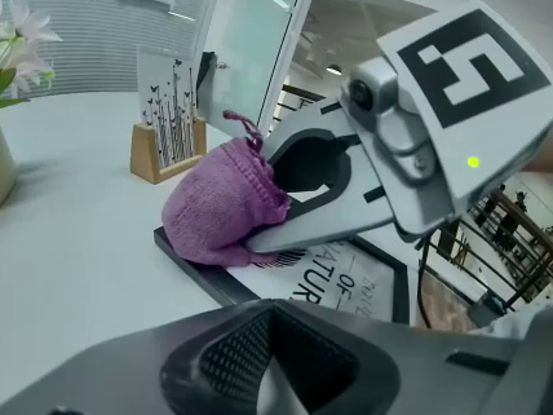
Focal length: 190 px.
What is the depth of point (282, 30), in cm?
173.0
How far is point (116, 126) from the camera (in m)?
0.312
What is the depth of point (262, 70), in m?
2.006
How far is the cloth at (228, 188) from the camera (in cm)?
12.4
